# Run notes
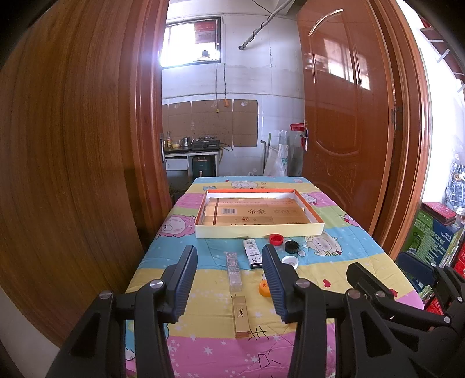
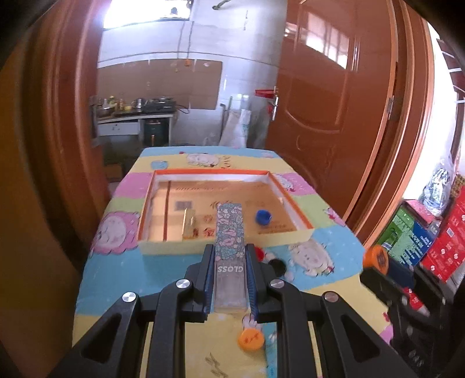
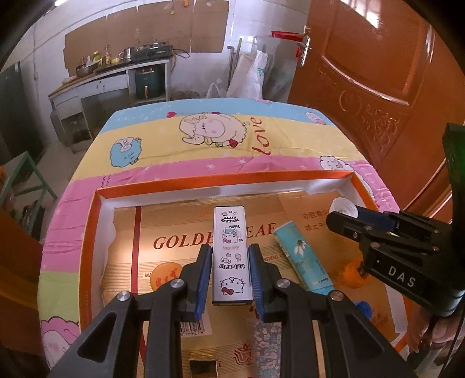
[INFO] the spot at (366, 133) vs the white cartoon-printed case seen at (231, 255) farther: spot at (366, 133)
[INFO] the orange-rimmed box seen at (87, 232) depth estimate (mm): 110
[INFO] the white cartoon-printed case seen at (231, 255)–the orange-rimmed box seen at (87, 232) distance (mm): 119
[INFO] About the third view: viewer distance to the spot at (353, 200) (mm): 194
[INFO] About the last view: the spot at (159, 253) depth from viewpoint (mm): 138
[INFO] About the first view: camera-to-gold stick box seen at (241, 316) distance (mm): 210
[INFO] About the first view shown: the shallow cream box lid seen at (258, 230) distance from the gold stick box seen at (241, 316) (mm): 198
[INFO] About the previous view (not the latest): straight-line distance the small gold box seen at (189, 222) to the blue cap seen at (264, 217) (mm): 142
